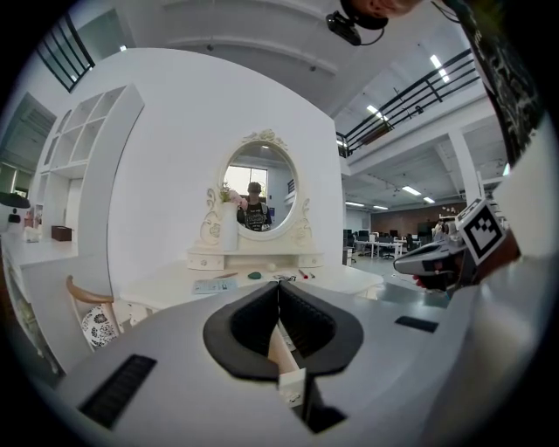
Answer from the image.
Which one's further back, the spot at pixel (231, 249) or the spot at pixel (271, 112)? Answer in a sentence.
The spot at pixel (271, 112) is farther.
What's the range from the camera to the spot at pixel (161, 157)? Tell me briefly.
603 millimeters, roughly.
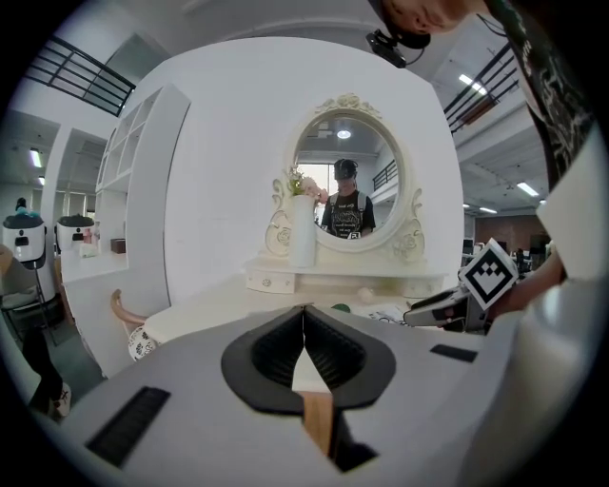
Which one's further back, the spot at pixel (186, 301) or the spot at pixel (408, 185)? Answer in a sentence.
The spot at pixel (408, 185) is farther.
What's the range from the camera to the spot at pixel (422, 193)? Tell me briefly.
489 millimeters, roughly.
